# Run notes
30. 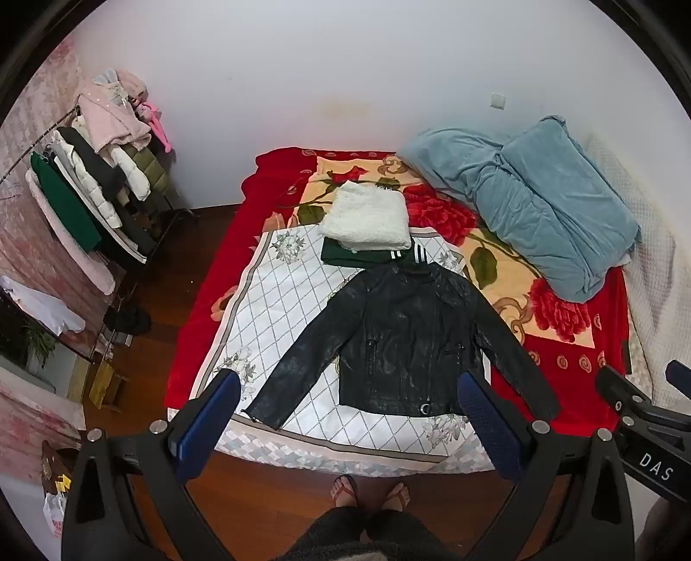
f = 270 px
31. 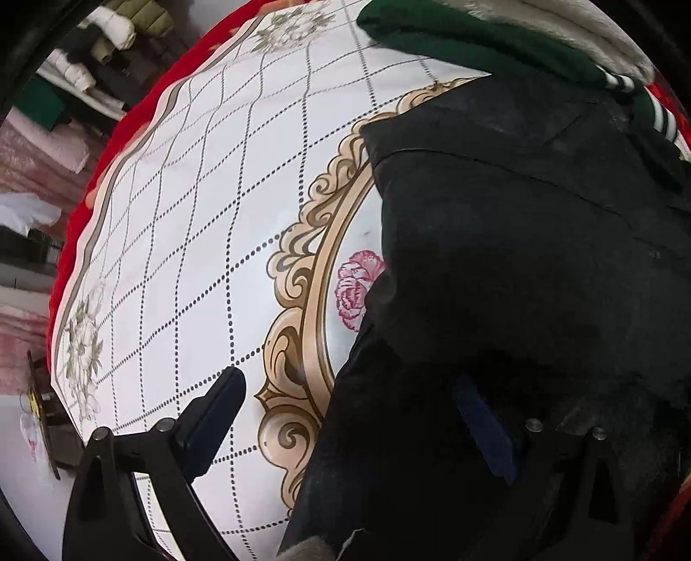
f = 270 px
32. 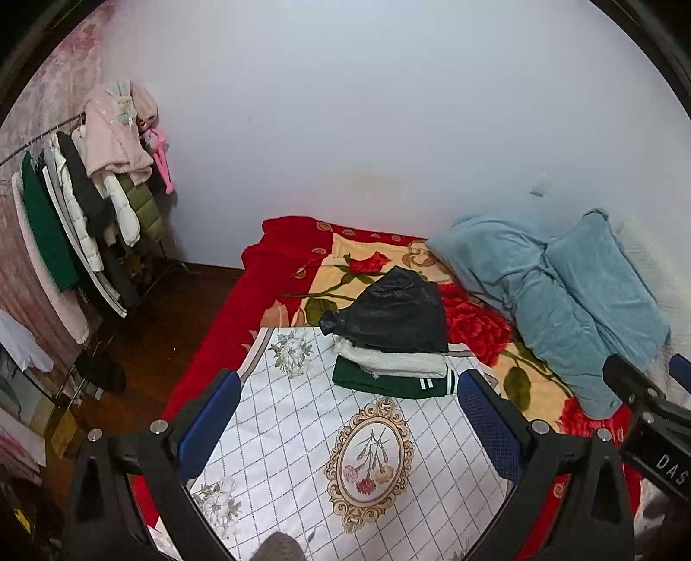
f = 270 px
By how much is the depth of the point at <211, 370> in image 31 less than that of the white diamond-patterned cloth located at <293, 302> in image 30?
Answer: 29.1 inches
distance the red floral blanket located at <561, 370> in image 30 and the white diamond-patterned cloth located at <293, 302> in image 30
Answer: 40.4 inches
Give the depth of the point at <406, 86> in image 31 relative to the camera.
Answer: 6.5 inches
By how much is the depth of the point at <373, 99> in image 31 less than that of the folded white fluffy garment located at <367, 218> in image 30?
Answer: 28.7 inches
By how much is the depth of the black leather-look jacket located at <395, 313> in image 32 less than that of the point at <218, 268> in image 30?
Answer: 8.6 inches
